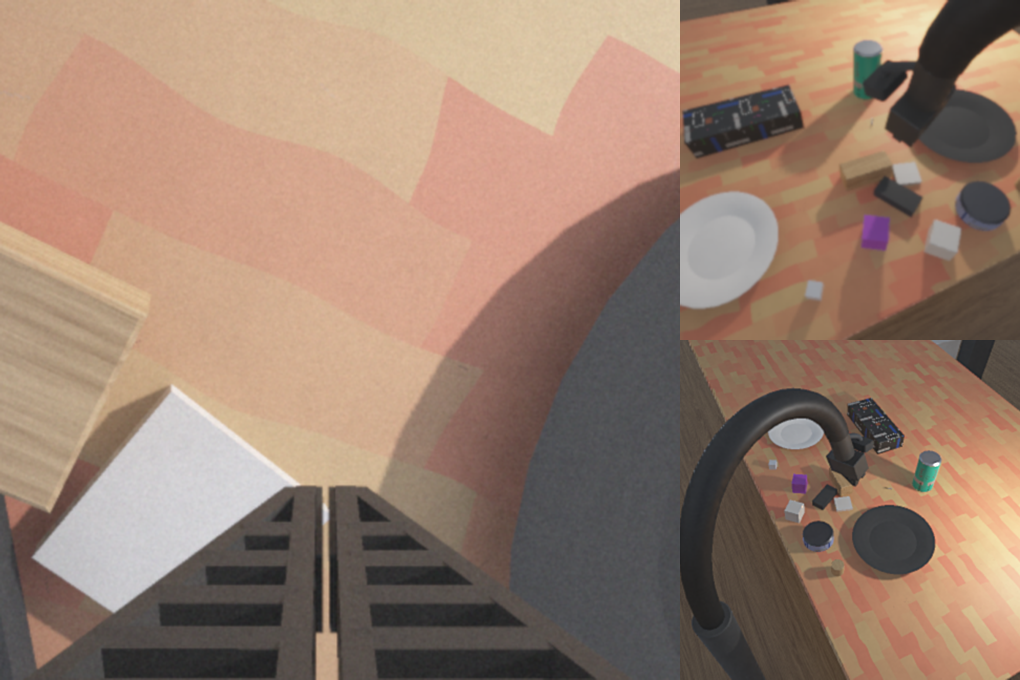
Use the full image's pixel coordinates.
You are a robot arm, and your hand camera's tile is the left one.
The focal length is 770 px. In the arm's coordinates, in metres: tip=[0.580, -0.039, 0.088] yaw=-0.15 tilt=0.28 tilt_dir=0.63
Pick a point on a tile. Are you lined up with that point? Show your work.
Tile: at (156, 501)
Going straight down, the gripper lands at: (258, 400)
Error right in the image ≈ -0.024 m
Error up in the image ≈ -0.020 m
Image right, in the arm's axes = (cos(yaw), sin(yaw)) = (cos(-0.15), sin(-0.15)) = (0.989, -0.149)
Image up, in the arm's axes = (-sin(yaw), cos(yaw)) = (0.149, 0.989)
Move = error right · image right + error up · image up = -0.024 · (0.989, -0.149) + (-0.020) · (0.149, 0.989) = (-0.027, -0.016) m
Target = tip + move = (0.580, -0.039) + (-0.027, -0.016) = (0.553, -0.055) m
Distance to move = √((-0.027)² + (-0.016)²) = 0.031 m
Lined up (within 0.02 m)? 0.031 ≥ 0.02, so no
